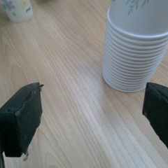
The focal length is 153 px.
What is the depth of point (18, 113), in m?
0.065
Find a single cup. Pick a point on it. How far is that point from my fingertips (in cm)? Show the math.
Where the fingertips would meet: at (92, 92), depth ≈ 11.2 cm
Single cup: at (16, 8), depth ≈ 30.4 cm
Forward = object depth - fingertip depth = 30.4 - 11.2 = 19.2 cm
Right of the fingertips ≈ -13.7 cm
Down from the fingertips ≈ -15.8 cm
Straight-line distance = √(forward² + right² + down²) = √(19.2² + (-13.7)² + (-15.8)²) = 28.4 cm
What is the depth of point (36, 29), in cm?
30.9
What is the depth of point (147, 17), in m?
0.125
